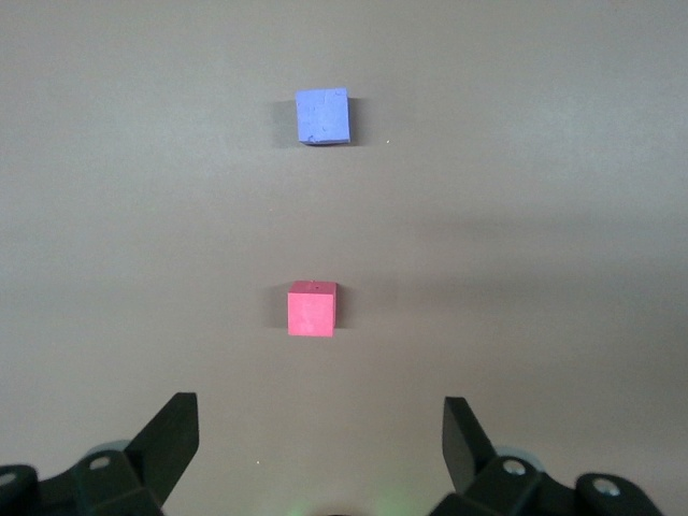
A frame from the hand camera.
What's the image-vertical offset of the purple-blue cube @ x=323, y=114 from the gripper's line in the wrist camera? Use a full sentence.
The gripper's vertical error to the purple-blue cube @ x=323, y=114, expressed in its own frame, is 20.9 cm up.
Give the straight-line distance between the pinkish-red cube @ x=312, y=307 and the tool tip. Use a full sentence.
The gap from the gripper tips to the pinkish-red cube @ x=312, y=307 is around 38.6 cm.
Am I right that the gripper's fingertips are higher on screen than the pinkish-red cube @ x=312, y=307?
No.
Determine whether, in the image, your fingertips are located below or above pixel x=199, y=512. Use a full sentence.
In the image, the fingertips are above pixel x=199, y=512.
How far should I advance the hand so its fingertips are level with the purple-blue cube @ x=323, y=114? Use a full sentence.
The remaining forward travel before the fingers are even with the purple-blue cube @ x=323, y=114 is 35.1 cm.
